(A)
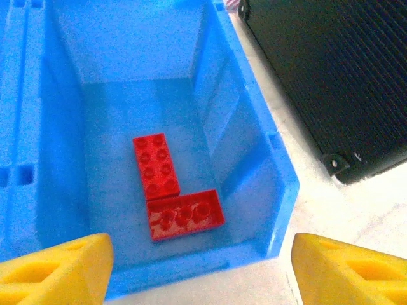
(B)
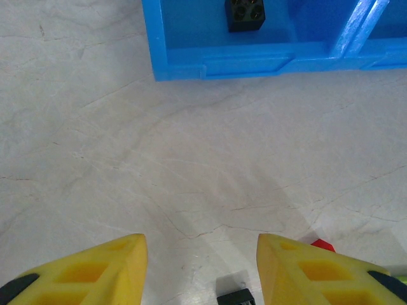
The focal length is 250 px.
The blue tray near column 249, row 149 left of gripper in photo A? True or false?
false
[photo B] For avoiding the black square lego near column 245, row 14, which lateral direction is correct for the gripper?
left
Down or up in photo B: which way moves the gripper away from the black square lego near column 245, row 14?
down
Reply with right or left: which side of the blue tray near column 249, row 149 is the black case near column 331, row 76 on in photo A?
right
